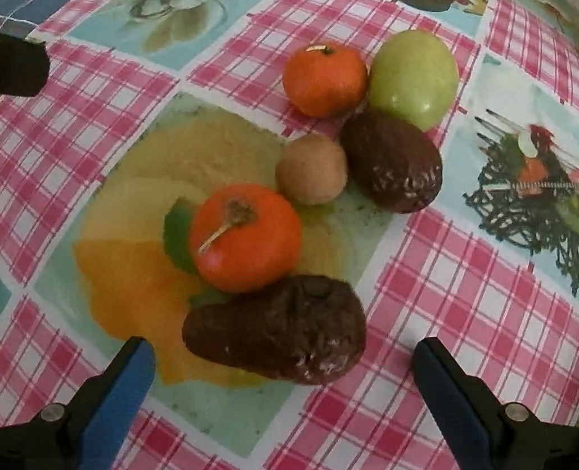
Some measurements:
Relative to the camera, the green apple located at (414, 80) sits at a depth of 11.6 centimeters.
The 3D distance between the surface at (107, 154) and the brown kiwi located at (312, 170) comes to 9.4 centimeters.
The actual distance between the green apple located at (414, 80) and the dark avocado located at (278, 330) is close to 10.2 centimeters.
The range from the camera to the dark avocado located at (278, 330) is 9.1 centimeters.
From the camera's viewpoint, the farther of the surface at (381, 57) and the orange tangerine located at (245, 238) is the surface at (381, 57).
In camera coordinates, the brown kiwi located at (312, 170) has a depth of 11.4 centimeters.
